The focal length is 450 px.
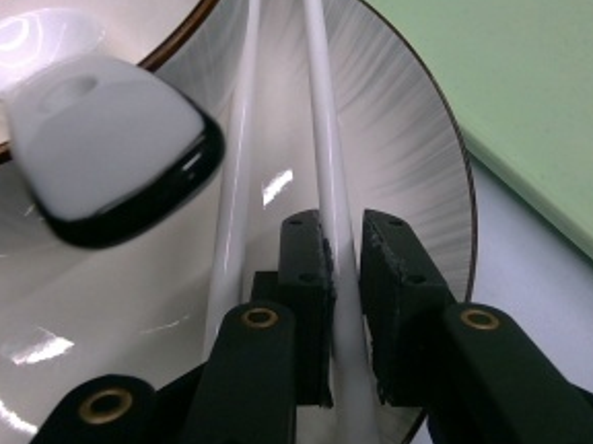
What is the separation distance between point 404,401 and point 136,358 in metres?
0.071

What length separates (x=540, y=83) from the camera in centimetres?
16.1

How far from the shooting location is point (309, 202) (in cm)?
13.4

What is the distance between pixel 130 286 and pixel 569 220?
0.423 feet

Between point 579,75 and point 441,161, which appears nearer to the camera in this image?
point 441,161

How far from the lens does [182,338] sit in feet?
0.388

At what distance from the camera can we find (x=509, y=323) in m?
0.067

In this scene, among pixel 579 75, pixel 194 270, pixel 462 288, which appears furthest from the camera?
pixel 579 75

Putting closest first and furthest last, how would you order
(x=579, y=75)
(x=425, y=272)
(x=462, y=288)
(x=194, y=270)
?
(x=425, y=272) < (x=462, y=288) < (x=194, y=270) < (x=579, y=75)

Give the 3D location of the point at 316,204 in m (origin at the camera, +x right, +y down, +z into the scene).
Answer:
(0.006, -0.005, 0.132)

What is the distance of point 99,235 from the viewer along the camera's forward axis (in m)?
0.037

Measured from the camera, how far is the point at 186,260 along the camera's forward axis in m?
0.127

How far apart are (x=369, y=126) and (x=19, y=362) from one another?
0.114 meters

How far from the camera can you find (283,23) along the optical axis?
0.143m

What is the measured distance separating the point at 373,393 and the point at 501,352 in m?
0.027

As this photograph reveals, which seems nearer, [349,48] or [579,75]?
[349,48]

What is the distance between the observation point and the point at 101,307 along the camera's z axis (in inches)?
4.71

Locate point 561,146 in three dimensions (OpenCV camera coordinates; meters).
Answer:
(0.090, -0.026, 0.149)

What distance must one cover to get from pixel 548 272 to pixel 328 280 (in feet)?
0.293

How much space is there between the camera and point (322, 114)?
113 millimetres

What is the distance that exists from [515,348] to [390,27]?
100 millimetres

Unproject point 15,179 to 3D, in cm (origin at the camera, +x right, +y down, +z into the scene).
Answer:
(-4.0, -0.6, 6.3)

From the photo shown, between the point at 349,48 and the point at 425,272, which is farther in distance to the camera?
the point at 349,48
